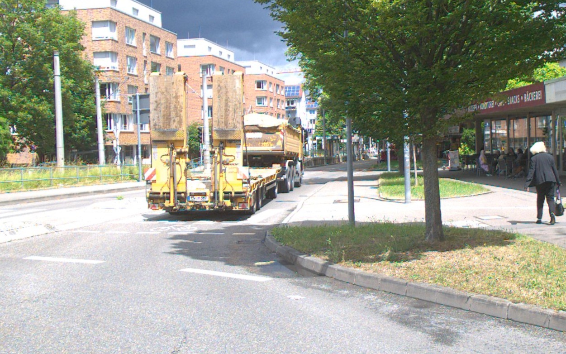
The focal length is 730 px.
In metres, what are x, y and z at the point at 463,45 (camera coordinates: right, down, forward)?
(2.49, -1.72, 9.94)

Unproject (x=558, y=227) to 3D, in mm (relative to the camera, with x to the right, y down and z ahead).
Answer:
(5113, 893, 13316)

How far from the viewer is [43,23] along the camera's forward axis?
164 ft

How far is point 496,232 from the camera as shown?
12561mm

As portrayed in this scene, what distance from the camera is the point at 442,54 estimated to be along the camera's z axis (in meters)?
10.2

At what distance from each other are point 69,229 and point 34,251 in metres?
4.11

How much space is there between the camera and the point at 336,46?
1046cm

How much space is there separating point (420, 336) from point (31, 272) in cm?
664

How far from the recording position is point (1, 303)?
342 inches

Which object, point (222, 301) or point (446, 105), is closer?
point (222, 301)

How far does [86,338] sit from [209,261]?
4867mm

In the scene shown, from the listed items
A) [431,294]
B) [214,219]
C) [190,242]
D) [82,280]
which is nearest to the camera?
[431,294]

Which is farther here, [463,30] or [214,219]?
[214,219]

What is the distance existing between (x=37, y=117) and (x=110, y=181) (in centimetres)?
1708

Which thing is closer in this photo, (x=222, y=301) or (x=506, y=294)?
(x=506, y=294)

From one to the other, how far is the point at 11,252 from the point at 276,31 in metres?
6.02

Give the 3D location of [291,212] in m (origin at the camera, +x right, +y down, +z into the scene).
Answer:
(0.24, 0.95, 20.38)

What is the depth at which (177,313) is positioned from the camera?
7.87 metres

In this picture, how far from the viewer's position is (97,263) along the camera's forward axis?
11.6m

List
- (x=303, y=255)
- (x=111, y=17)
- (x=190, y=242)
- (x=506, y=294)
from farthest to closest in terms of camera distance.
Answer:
(x=111, y=17) > (x=190, y=242) > (x=303, y=255) > (x=506, y=294)

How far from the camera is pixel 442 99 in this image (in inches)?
393

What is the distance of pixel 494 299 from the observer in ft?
23.9

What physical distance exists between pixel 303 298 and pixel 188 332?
1815 millimetres
